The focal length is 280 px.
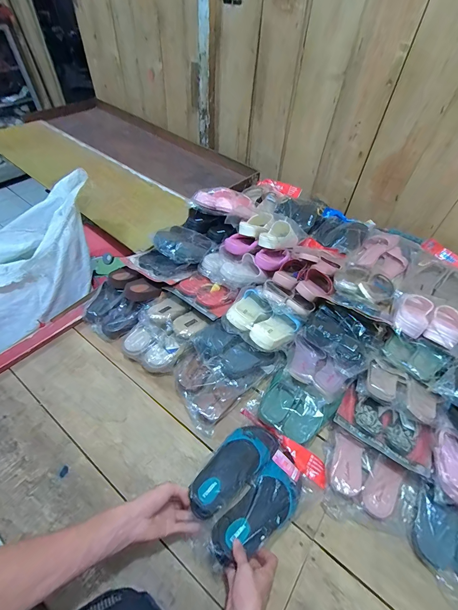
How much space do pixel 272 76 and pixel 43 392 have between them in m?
1.506

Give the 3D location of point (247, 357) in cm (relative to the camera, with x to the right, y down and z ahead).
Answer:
(4.8, 13.4, 71.3)

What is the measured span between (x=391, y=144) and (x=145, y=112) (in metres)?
1.567

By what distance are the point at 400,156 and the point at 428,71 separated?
25.8 centimetres

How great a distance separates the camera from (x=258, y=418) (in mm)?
700

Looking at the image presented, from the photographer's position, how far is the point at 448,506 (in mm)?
579

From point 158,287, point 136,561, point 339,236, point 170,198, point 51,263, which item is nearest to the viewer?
point 136,561

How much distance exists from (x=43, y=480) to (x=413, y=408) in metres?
0.850

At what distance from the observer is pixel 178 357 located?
0.780m

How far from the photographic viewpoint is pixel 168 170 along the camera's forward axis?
60.77 inches

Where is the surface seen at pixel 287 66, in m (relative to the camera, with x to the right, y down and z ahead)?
(0.248, -1.010, 1.181)

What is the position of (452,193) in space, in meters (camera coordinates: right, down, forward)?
(0.859, -0.430, 1.072)

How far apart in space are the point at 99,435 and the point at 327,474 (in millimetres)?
538

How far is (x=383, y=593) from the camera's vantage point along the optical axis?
1.745ft

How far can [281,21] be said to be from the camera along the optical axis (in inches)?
43.49

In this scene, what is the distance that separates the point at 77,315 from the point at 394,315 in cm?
96.1

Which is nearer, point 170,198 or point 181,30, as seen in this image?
point 170,198

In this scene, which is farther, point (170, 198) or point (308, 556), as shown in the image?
point (170, 198)

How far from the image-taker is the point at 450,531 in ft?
1.858

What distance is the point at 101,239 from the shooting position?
1.335 metres

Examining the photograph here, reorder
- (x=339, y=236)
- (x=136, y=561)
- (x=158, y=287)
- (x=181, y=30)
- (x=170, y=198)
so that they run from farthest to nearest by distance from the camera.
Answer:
(x=181, y=30)
(x=170, y=198)
(x=339, y=236)
(x=158, y=287)
(x=136, y=561)

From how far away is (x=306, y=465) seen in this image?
63.3 centimetres

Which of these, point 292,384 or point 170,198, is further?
point 170,198
